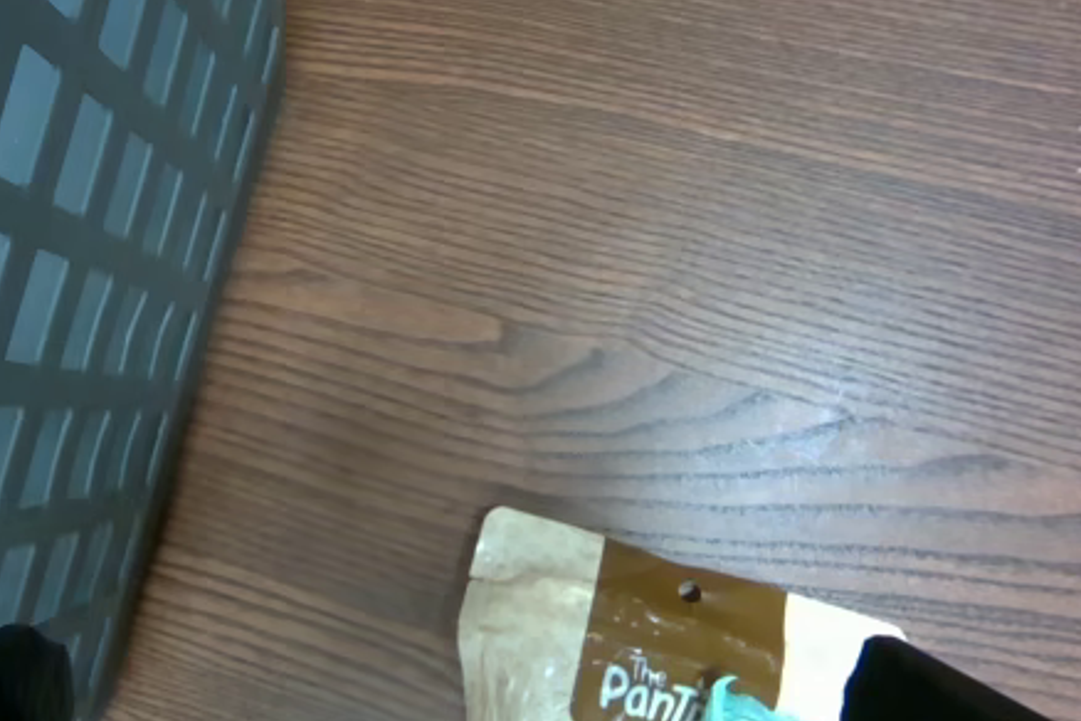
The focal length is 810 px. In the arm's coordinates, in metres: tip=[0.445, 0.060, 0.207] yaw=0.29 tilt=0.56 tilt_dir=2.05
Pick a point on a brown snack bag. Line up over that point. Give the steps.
Brown snack bag: pixel (642, 675)
Where the gripper would land: (506, 537)
Gap right in the image ≈ 0.045 m
Gap up in the image ≈ -0.044 m
Image right, in the arm's axes = (cos(yaw), sin(yaw)) = (cos(0.29), sin(0.29)) = (0.958, 0.286)
Image up, in the arm's axes = (-sin(yaw), cos(yaw)) = (-0.286, 0.958)
Move = gap right * image right + gap up * image up = 0.045 * (0.958, 0.286) + (-0.044) * (-0.286, 0.958) = (0.056, -0.029) m
Goal = tip + move = (0.445, 0.060) + (0.056, -0.029) = (0.501, 0.031) m
Length of the move = sqrt(0.056^2 + (-0.029)^2) = 0.063 m
Lined up to begin with (within 0.02 m)? 0.063 >= 0.02, so no
